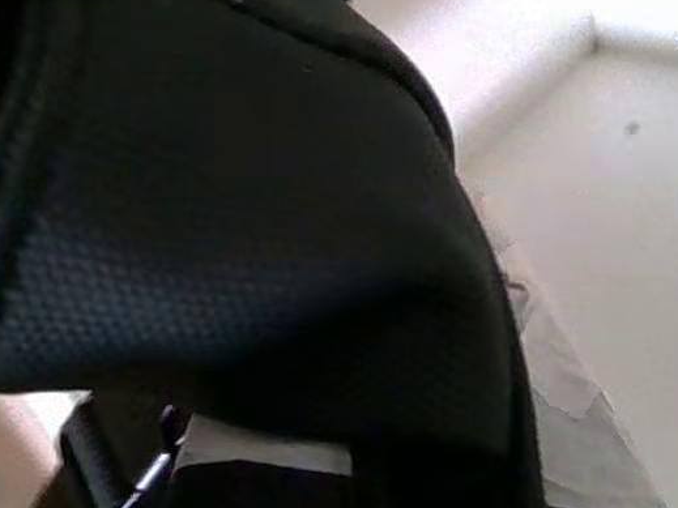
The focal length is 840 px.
Operator: quick check: the point at (576, 54) or the point at (610, 289) closer to cam?
Robot: point at (610, 289)
Operator: How long would a straight line from the point at (548, 127) to the point at (657, 174) be? [mm]
Robot: 109
Operator: From this vantage point, how far off is the point at (525, 56)? [mm]
Robot: 689
Operator: From the viewpoint of this shot, is the point at (657, 174) under 860 millimetres away? Reply YES or NO.
Robot: YES
Operator: Tell me the distance between the point at (576, 54) and the point at (525, 56). [mm]
Robot: 67
Operator: Is the gap between the camera and the point at (598, 157) smaller than 860 millimetres? Reply YES or NO.
Robot: YES
